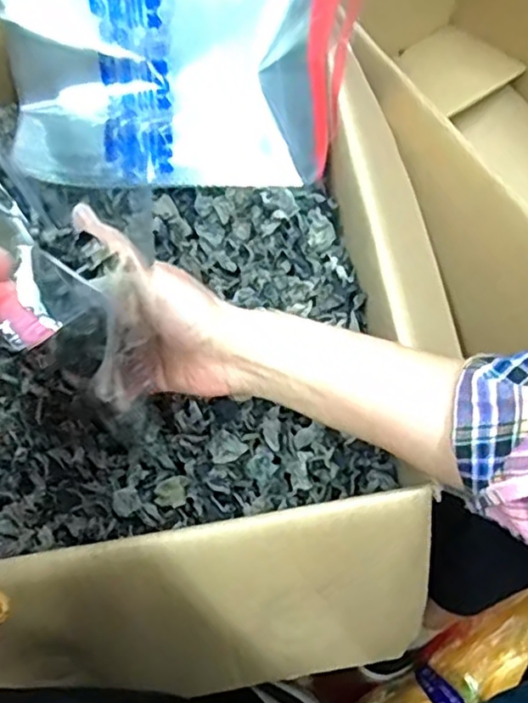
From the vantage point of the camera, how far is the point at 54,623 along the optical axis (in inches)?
14.03

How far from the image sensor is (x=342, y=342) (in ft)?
1.15

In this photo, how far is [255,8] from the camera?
49.6 centimetres

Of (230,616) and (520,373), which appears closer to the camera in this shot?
(520,373)

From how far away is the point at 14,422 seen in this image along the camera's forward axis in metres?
0.44

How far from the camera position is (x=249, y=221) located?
49.9cm

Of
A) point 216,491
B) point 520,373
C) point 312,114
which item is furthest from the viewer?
point 312,114

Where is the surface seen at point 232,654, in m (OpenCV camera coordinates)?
(-0.021, 0.197, 0.408)

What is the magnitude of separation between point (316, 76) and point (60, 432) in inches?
11.95

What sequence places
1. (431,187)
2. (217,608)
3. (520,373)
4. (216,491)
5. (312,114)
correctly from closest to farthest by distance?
(520,373)
(217,608)
(216,491)
(312,114)
(431,187)

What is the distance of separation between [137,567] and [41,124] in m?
0.33

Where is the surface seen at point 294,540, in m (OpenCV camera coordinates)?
(0.016, 0.104, 0.350)

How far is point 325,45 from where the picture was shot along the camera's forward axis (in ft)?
1.56

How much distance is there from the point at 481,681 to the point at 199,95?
50.1 centimetres

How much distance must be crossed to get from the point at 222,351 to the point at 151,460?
0.12 m

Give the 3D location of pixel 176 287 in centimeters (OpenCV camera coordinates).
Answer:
(-4.6, -3.3, 35.0)

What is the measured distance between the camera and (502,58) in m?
0.94

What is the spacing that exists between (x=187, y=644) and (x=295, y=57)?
1.356 feet

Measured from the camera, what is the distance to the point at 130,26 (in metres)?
0.50

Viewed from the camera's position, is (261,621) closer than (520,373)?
No

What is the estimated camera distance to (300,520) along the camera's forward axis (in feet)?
1.15

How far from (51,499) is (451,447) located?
252 millimetres

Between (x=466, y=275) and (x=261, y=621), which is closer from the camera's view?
(x=261, y=621)
